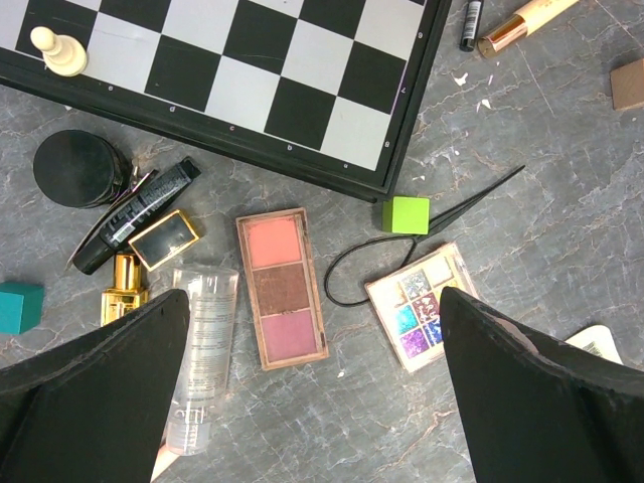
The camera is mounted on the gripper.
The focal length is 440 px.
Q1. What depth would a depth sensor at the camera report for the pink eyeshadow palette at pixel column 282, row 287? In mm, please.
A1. 296

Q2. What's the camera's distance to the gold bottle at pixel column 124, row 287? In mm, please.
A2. 270

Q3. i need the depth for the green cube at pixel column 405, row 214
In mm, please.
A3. 287

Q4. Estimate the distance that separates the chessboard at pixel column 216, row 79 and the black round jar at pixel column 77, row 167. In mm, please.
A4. 95

